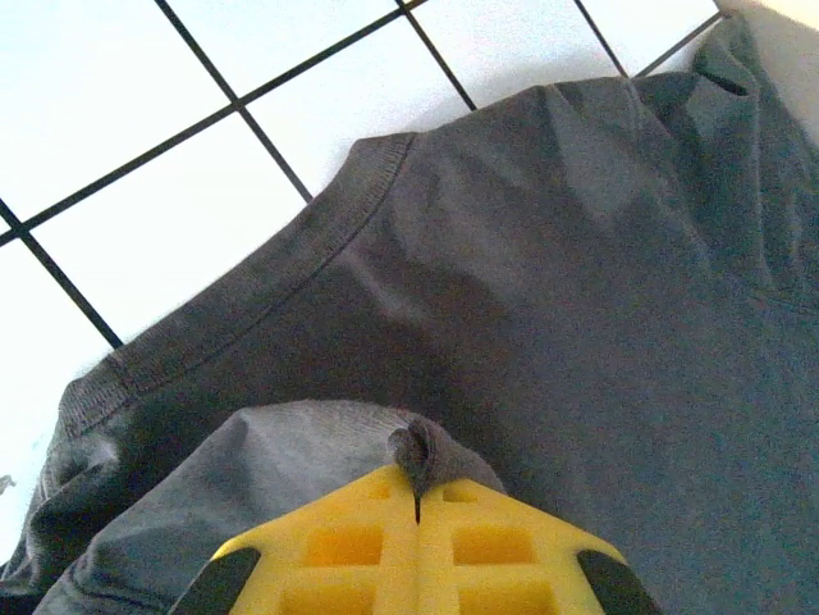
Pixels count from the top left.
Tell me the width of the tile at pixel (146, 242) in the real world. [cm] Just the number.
5

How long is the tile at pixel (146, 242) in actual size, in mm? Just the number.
94

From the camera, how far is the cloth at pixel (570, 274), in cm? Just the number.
27

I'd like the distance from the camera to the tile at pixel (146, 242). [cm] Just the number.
21

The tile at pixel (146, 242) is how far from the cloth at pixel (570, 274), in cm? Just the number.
20

